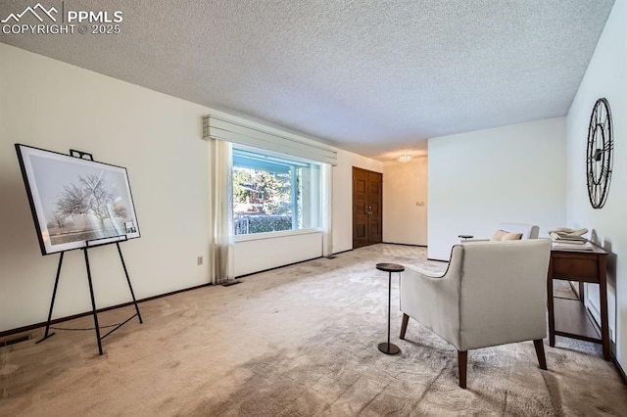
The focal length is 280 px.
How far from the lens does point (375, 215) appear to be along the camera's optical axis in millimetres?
8016

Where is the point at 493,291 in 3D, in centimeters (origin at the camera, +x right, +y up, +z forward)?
(111, -51, 172)

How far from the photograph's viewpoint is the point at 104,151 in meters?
2.96

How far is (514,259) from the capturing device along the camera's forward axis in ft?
5.63

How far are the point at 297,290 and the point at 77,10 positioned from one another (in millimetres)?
3321

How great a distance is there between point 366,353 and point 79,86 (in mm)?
3641

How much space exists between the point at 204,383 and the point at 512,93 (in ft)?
14.3

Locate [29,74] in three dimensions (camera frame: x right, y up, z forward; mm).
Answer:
(-2536, 1196, 2500)

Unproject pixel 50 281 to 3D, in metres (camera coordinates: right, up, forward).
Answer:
(-2.44, -0.68, 2.60)

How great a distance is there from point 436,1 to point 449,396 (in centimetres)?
250

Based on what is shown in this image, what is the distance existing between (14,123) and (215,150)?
192 cm

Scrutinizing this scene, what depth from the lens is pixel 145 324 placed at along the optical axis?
2.61 m

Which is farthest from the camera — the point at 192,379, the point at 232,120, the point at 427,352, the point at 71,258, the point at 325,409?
the point at 232,120

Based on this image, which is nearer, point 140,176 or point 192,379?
point 192,379

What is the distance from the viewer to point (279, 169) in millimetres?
5359

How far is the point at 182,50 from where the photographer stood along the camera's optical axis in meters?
2.48

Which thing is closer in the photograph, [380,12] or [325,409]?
[325,409]

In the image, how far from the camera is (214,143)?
154 inches

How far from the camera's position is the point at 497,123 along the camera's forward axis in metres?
4.70

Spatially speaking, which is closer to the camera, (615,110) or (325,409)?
(325,409)

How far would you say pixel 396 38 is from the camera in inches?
90.4

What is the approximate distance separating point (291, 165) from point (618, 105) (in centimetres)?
447

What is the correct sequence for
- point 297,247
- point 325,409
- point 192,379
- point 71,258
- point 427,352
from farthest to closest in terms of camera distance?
point 297,247 → point 71,258 → point 427,352 → point 192,379 → point 325,409
